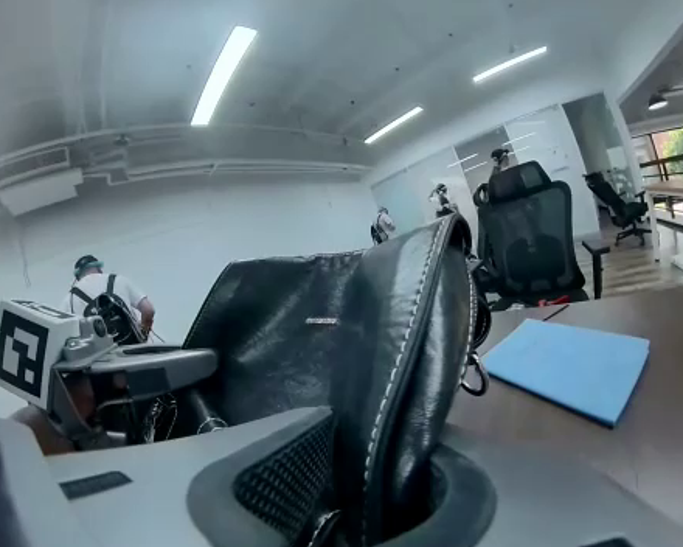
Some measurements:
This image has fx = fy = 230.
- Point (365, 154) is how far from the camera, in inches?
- 220.3 inches
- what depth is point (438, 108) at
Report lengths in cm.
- 419.5 centimeters
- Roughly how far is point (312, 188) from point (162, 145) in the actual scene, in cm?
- 282.7 centimeters
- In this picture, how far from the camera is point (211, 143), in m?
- 3.191 meters
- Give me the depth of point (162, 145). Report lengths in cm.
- 269.6 centimeters
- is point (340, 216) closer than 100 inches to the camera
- Nope
